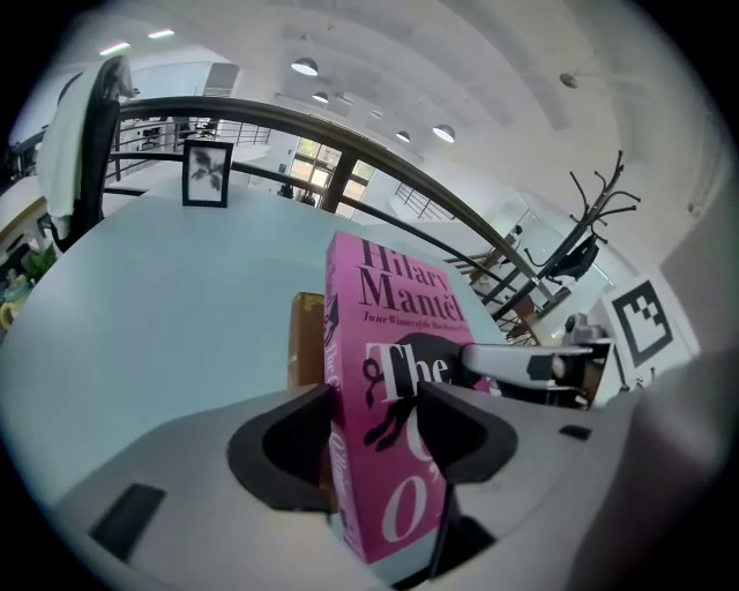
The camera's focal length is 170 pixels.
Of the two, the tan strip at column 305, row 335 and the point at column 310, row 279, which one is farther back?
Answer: Looks like the point at column 310, row 279.
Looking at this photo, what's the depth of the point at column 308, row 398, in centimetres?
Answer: I'd estimate 6.8 cm.
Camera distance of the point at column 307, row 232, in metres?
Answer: The depth is 0.406 m.
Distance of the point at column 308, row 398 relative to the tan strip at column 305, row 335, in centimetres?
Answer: Roughly 12.4 cm.
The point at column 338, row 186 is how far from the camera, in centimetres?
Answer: Around 59.3 cm.
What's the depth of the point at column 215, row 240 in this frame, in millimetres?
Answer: It's about 248 mm away.
